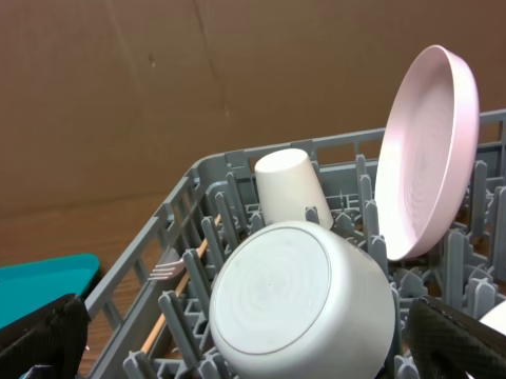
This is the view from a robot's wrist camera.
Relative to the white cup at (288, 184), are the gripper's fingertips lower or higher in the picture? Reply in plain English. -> The gripper's fingertips are lower in the picture.
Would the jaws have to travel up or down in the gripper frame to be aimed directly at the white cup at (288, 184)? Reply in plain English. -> It's down.
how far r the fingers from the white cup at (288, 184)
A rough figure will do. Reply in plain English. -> Around 246 mm to the white cup at (288, 184).
